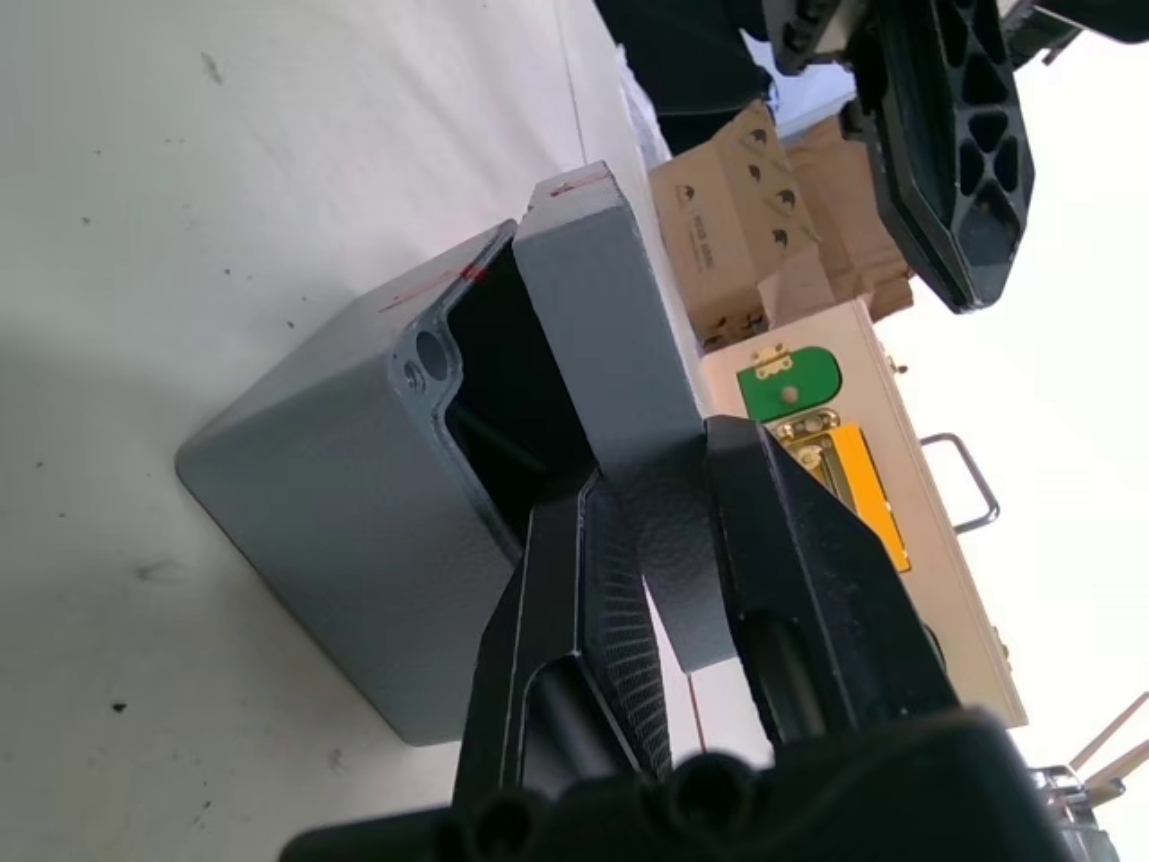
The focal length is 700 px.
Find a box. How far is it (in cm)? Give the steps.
Location: (736, 223)
Opposite edges: (668, 251), (802, 199)
Size in the image = sqrt((802 - 668)^2 + (251 - 199)^2) = 144 px
Actual size: about 11.3 cm
Depth = focal length * actual size / size in the image = 700 * 11.3 / 144 = 54.9 cm
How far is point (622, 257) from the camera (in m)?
0.085
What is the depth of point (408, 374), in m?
0.089
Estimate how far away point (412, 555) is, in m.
0.099
